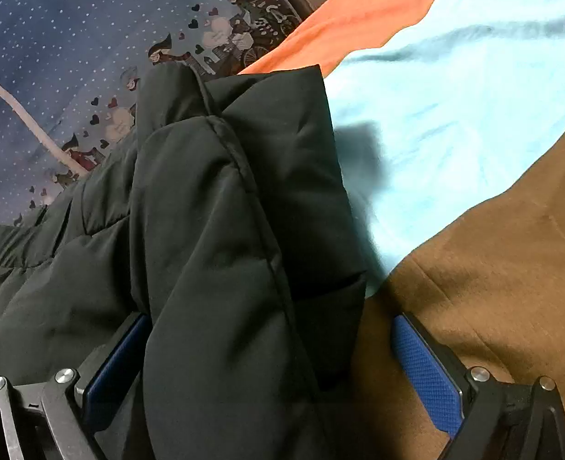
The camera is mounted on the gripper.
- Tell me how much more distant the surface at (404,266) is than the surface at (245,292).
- 1.2 inches
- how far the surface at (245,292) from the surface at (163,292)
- 1.3 inches
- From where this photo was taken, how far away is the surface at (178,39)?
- 22.8 inches
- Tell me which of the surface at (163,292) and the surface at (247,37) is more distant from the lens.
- the surface at (247,37)
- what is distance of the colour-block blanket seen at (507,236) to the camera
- 3.5 inches
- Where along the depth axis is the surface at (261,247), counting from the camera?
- 3.3 inches
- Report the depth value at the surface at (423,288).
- 3.9 inches
